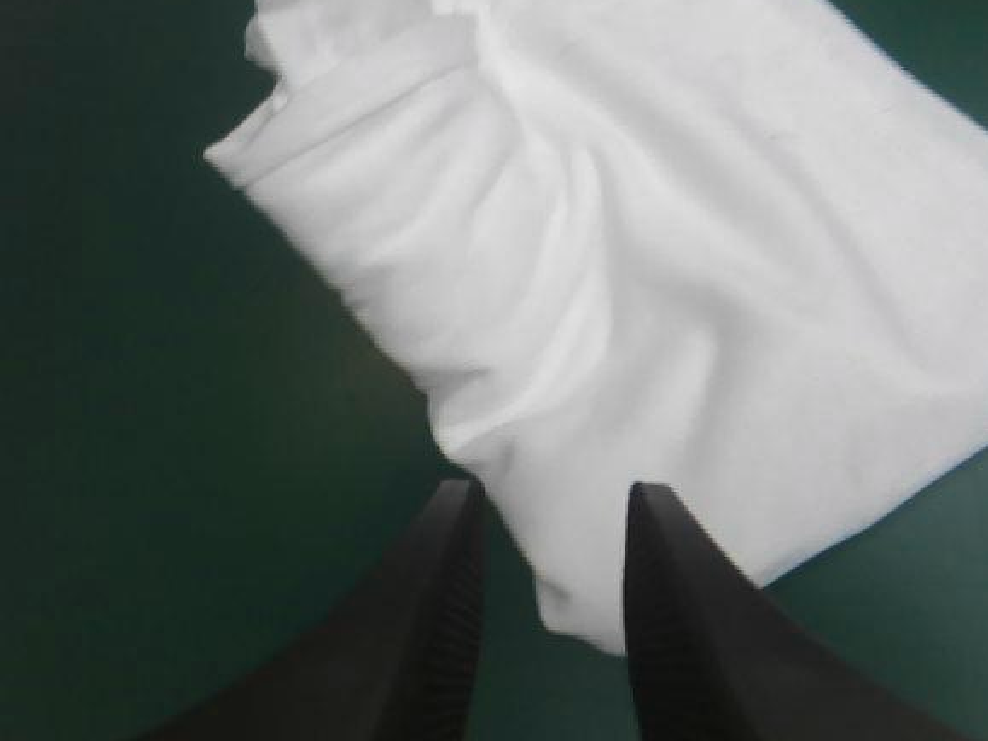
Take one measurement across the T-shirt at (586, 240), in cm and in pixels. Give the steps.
Real size: about 17.7 cm
Opposite edges: (406, 372), (866, 38)
Apparent size = sqrt((866 - 406)^2 + (372 - 38)^2) = 568 px
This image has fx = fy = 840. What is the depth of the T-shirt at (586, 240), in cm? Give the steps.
Distance = focal length * real size / apparent size = 840 * 17.7 / 568 = 26.2 cm
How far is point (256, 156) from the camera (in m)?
0.304
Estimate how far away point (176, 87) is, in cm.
33.4
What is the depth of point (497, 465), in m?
0.256
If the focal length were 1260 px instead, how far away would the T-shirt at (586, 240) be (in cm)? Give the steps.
Distance = focal length * real size / apparent size = 1260 * 17.7 / 568 = 39.3 cm
